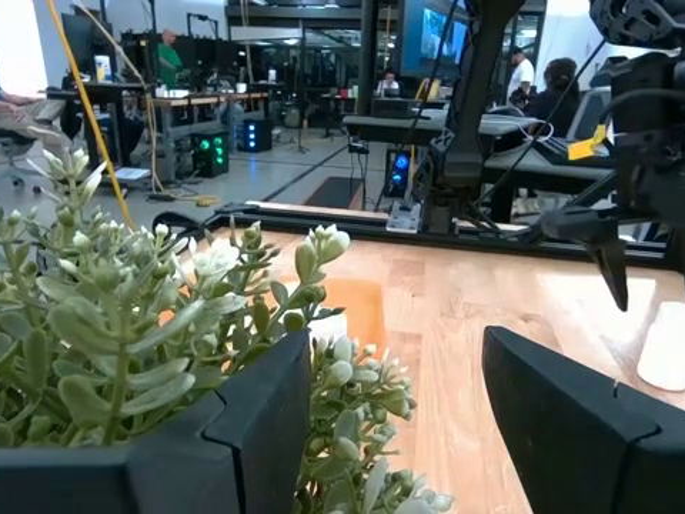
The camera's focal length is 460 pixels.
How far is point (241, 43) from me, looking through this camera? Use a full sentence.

In camera coordinates, point (241, 43) has a depth of 4.616 metres.

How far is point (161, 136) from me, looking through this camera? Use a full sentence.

In camera coordinates, point (161, 136) has a depth of 3.834 metres.

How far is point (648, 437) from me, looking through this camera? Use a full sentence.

In camera coordinates, point (648, 437) has a depth of 0.056 metres.

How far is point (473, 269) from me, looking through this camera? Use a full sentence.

In camera coordinates, point (473, 269) has a depth of 0.632 metres.

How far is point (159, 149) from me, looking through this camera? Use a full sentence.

In camera coordinates, point (159, 149) has a depth of 3.874 metres.

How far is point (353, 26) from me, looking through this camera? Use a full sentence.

In camera coordinates, point (353, 26) has a depth of 4.636 metres.

